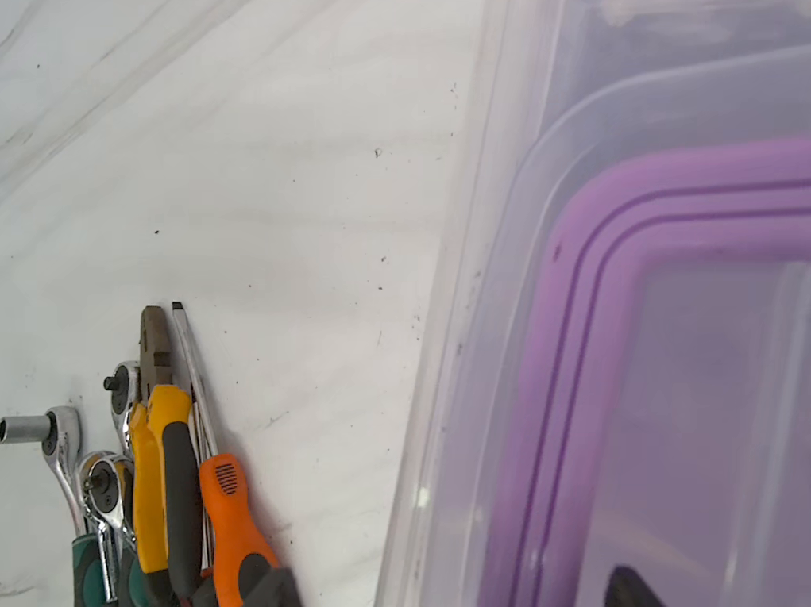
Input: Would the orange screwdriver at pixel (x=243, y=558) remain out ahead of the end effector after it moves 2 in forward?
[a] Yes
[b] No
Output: a
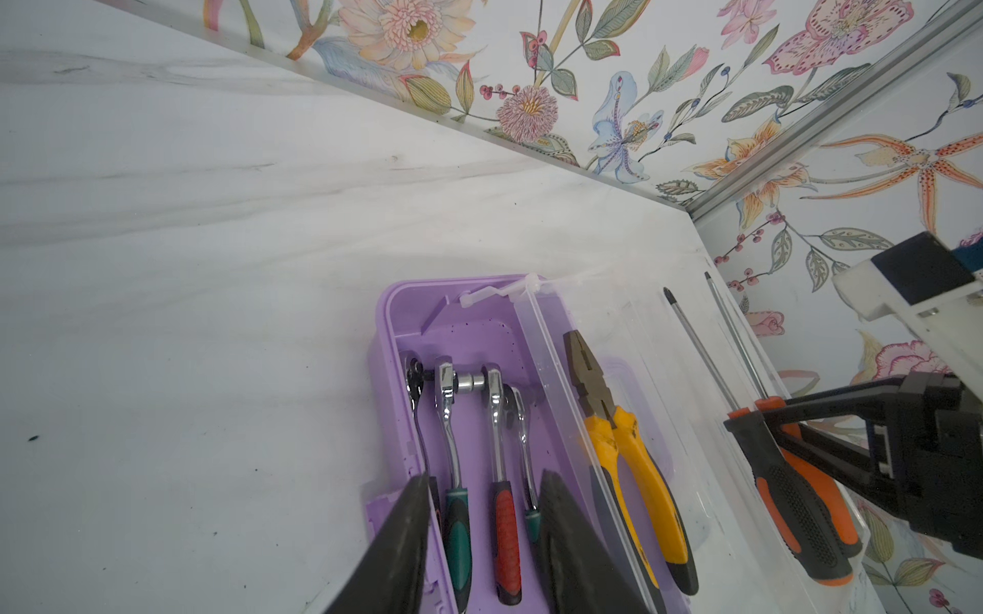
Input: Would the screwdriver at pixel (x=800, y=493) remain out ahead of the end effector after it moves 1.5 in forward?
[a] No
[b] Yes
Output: b
